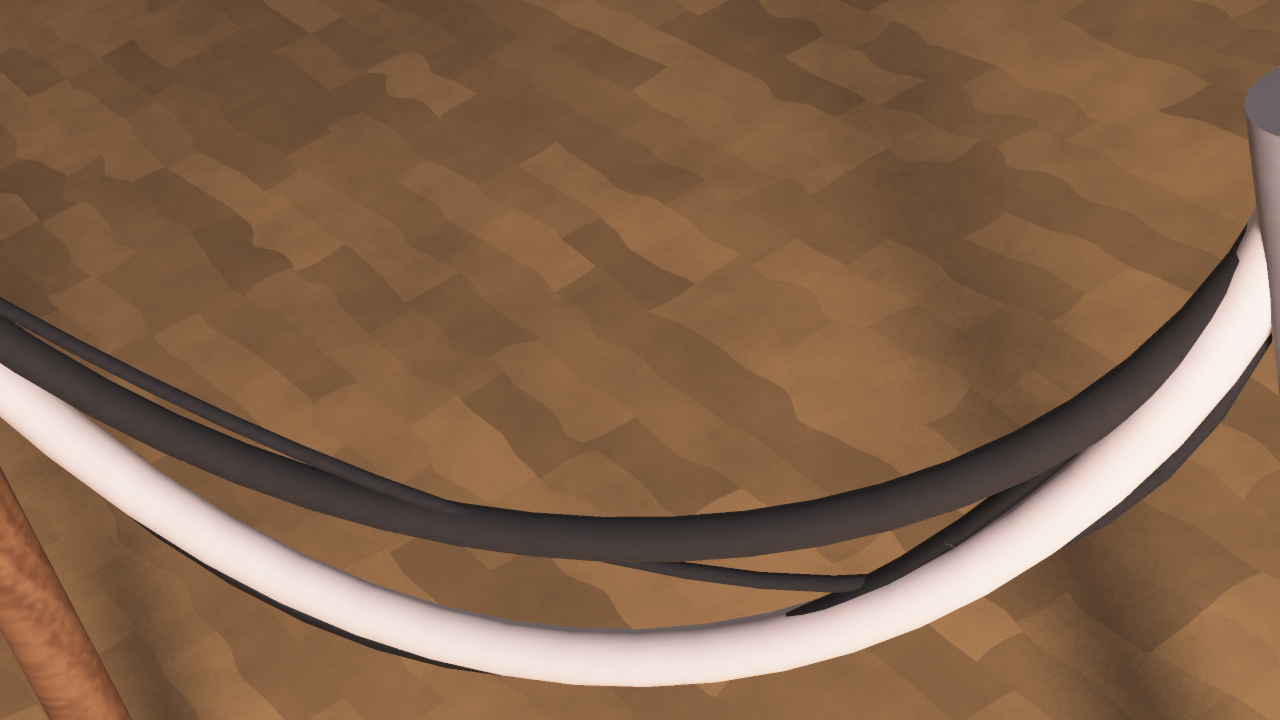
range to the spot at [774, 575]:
46.9 cm
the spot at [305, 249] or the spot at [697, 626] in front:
the spot at [697, 626]
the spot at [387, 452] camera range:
101.1 cm
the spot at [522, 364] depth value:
103.8 cm
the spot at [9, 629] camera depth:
56.2 cm
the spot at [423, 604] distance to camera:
51.7 cm
